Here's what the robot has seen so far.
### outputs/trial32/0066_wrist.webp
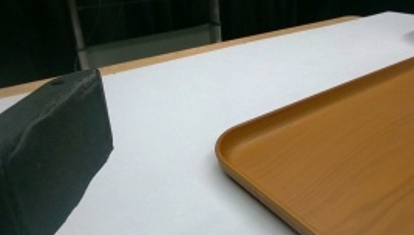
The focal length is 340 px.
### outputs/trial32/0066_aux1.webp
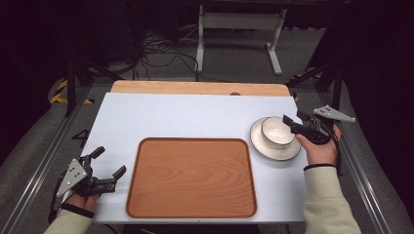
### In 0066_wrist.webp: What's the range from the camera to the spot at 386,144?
~22.9 centimetres

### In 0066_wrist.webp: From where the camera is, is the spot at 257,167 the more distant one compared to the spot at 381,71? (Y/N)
N

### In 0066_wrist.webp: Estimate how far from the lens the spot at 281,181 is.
~20.5 centimetres

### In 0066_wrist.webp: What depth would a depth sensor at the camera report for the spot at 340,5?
~139.8 centimetres

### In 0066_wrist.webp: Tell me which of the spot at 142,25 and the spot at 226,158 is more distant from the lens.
The spot at 142,25

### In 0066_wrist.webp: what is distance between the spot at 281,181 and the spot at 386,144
~8.9 centimetres

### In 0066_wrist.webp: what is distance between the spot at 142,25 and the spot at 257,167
~177.6 centimetres

